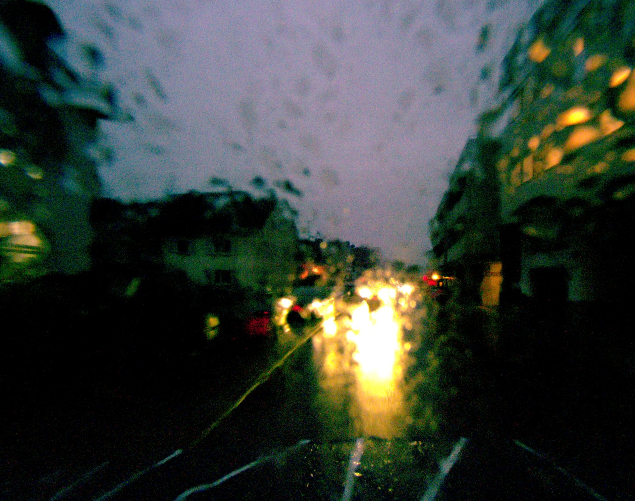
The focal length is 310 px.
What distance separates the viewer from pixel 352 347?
7.96 meters

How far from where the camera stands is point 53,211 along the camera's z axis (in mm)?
10046

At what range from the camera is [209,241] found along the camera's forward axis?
26148 mm

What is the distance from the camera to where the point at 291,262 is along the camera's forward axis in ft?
105

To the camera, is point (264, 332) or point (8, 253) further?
point (8, 253)

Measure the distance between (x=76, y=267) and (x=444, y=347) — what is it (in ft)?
37.2

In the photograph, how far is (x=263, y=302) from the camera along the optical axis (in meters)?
6.80

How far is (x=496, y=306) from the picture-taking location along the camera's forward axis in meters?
20.0

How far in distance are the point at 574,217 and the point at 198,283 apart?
25016mm

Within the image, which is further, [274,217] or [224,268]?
[274,217]

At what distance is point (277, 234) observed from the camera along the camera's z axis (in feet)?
95.9

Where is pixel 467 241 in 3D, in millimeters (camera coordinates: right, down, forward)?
(9630, -607, 18575)

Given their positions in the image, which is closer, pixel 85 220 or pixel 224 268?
pixel 85 220

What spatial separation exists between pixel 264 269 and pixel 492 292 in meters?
17.9

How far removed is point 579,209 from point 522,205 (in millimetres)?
2201

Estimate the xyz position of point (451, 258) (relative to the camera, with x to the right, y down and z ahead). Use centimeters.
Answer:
(1164, 65, 2524)

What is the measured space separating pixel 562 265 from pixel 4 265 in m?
18.1

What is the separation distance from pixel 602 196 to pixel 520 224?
439cm

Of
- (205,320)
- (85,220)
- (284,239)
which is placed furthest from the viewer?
(284,239)

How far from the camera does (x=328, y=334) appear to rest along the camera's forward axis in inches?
406

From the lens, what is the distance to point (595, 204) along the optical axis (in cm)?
852

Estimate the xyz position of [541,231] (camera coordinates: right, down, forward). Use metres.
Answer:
(8.91, -0.81, 11.18)

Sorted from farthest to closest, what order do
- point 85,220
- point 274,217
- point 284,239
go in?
1. point 284,239
2. point 274,217
3. point 85,220
